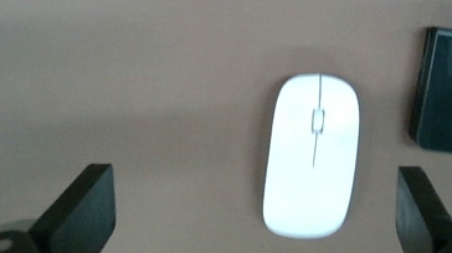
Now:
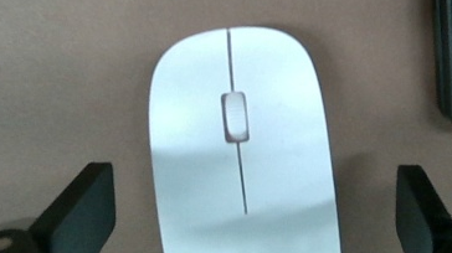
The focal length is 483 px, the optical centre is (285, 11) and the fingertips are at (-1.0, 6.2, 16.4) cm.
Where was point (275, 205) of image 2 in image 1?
[327, 166]
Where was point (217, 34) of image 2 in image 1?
[315, 76]
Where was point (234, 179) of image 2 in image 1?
[311, 150]
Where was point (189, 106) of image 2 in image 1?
[296, 110]
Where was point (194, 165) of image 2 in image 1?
[293, 139]
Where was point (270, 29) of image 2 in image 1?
[340, 79]
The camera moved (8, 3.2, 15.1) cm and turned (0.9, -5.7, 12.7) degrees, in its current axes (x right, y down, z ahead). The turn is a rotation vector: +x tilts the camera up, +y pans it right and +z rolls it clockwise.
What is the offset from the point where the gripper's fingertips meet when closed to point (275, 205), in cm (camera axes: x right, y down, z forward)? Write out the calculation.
Match in image 1: (327, 166)
Lens distortion: small
Without the rotation = (327, 166) rotated by (-0.9, 5.7, -12.7) degrees = (411, 158)
Parallax in x = 411 - 275 = 136 px
Pixels from centre = 411 - 285 = 126 px
Depth = (focal length × move right - pixels from centre × move ahead) / parallax = (483 × 8 - 126 × 15.1) / 136 = (3864 - 1902.6) / 136 = 1961.4 / 136 = 14.4 cm
Right of the camera = (x - centre x) × depth / focal length = (275 - 285) × 14.4 / 483 = -0.3 cm
Down from the camera = (y - centre y) × depth / focal length = (205 - 11) × 14.4 / 483 = 5.8 cm
Offset = (right, down, depth) - fingertips = (-0.3, 5.8, 14.4) - (-1.0, 6.2, 16.4) = (0.7, -0.4, -2.0) cm
Between the fingers? yes
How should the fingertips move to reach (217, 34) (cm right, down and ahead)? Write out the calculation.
Match in image 1: (315, 76)
Lens distortion: small
Without the rotation = (315, 76) rotated by (-0.9, 5.7, -12.7) degrees = (378, 71)
Parallax in x = 378 - 217 = 161 px
Pixels from centre = 378 - 285 = 93 px
Depth = (focal length × move right - pixels from centre × move ahead) / parallax = (483 × 8 - 93 × 15.1) / 161 = (3864 - 1404.3) / 161 = 2459.7 / 161 = 15.3 cm
Right of the camera = (x - centre x) × depth / focal length = (217 - 285) × 15.3 / 483 = -2.2 cm
Down from the camera = (y - centre y) × depth / focal length = (34 - 11) × 15.3 / 483 = 0.7 cm
Offset = (right, down, depth) - fingertips = (-2.2, 0.7, 15.3) - (-1.0, 6.2, 16.4) = (-1.2, -5.5, -1.1) cm
Between the fingers? no
